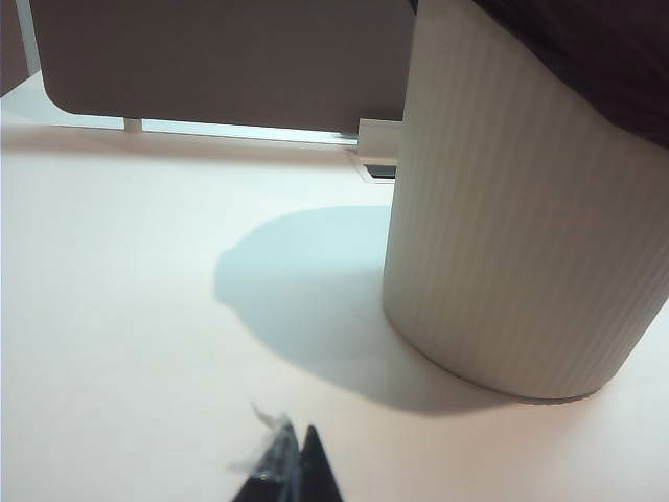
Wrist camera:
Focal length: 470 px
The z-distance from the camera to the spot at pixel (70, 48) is 23 inches.
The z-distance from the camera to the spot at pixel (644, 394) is 13 inches.
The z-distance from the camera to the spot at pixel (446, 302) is 12 inches.
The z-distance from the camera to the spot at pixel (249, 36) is 25 inches.
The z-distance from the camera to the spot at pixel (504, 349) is 11 inches.
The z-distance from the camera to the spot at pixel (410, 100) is 11 inches.
